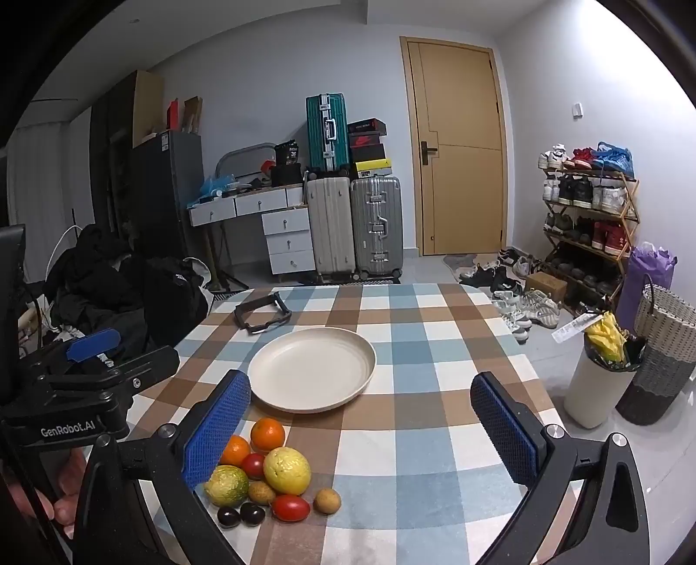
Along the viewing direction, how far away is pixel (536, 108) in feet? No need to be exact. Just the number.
5
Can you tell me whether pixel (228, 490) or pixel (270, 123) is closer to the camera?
pixel (228, 490)
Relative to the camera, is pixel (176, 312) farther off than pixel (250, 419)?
yep
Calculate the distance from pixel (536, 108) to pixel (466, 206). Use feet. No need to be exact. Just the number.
5
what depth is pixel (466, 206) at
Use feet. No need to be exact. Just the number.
8
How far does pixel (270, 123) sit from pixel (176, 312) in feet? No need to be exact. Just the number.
7
